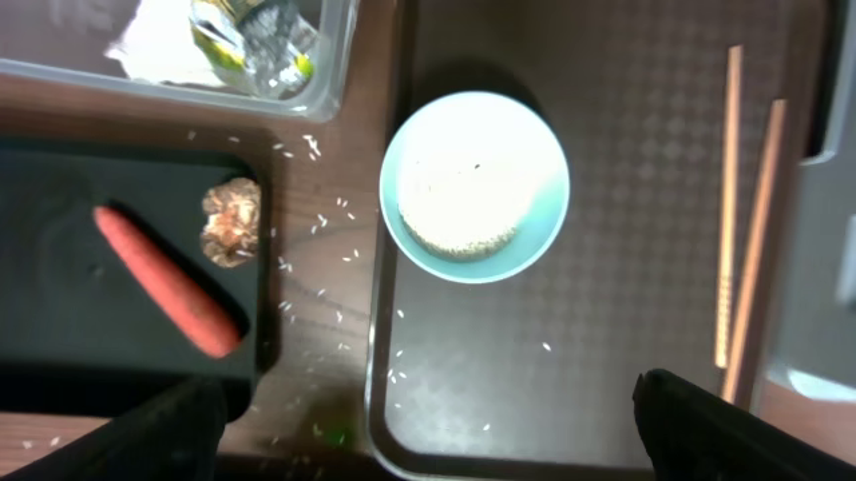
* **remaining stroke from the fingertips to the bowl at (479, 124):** 220 mm.
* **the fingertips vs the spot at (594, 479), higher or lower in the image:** Higher.
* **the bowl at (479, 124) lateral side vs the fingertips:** Right.
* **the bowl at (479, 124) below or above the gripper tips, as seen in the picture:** Above.
